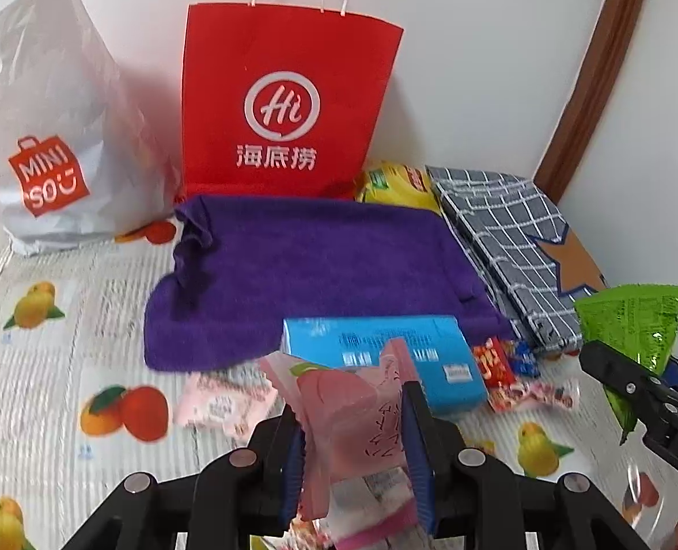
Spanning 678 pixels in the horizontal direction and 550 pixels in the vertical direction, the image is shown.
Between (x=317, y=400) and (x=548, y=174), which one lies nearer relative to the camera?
(x=317, y=400)

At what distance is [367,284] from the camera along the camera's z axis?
0.399 meters

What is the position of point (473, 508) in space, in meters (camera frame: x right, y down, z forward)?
(0.027, 0.047, 0.057)

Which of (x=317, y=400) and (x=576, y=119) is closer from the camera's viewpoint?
(x=317, y=400)

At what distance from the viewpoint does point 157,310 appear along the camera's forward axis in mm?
277

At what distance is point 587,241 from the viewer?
0.605m

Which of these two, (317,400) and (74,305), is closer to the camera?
(317,400)

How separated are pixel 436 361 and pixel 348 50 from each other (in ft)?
1.065

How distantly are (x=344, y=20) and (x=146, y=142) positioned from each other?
261mm

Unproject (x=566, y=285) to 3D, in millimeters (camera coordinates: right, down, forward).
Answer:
(347, 11, 462)

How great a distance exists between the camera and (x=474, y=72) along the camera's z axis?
499 millimetres

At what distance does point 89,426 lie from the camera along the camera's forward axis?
0.218 metres

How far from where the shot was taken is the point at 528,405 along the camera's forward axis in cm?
31.9

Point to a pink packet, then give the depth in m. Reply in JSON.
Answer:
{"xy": [356, 420], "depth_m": 0.108}

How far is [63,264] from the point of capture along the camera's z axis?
1.087 ft

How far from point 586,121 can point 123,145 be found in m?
0.791

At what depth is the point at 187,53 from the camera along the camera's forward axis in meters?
0.289

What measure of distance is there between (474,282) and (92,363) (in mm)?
411
